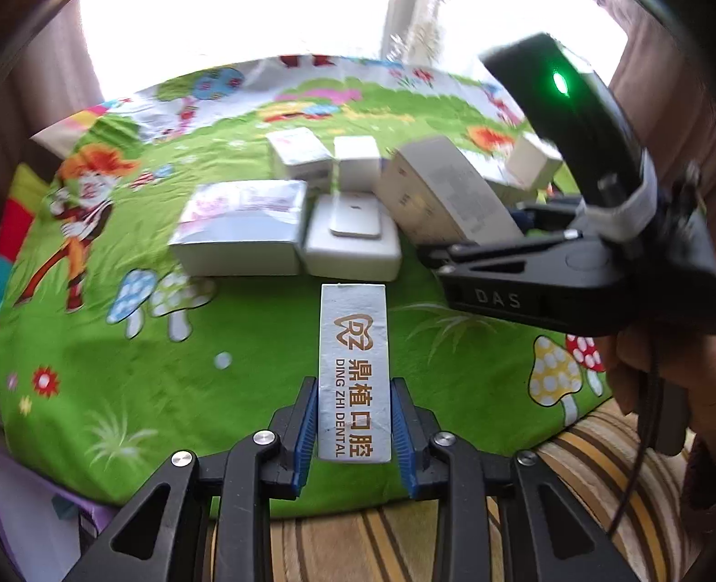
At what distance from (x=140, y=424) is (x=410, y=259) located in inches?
8.75

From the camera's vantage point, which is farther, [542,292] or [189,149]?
[189,149]

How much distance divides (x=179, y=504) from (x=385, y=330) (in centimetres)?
10.1

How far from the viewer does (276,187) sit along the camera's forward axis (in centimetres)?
18.7

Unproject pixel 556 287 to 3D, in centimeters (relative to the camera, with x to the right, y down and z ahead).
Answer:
(6.2, -0.2, 7.2)

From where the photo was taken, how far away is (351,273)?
0.177 meters

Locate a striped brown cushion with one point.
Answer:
[585, 457]

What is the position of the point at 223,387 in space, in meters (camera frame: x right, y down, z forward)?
(-0.079, 0.056, 0.144)

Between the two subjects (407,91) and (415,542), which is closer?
(415,542)

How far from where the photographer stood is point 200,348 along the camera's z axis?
0.154 metres

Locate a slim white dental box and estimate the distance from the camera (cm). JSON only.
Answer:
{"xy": [354, 366], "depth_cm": 11.2}

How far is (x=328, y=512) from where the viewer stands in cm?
11.5

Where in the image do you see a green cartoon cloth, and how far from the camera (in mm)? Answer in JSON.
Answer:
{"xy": [130, 384], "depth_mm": 133}

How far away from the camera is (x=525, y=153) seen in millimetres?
201

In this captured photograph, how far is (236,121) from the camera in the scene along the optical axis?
1.077 ft

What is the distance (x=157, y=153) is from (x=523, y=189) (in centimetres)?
45.0

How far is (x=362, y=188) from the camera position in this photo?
22.0 centimetres

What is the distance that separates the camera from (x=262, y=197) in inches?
7.10

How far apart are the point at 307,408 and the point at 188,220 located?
152 mm

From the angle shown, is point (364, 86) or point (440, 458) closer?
point (440, 458)
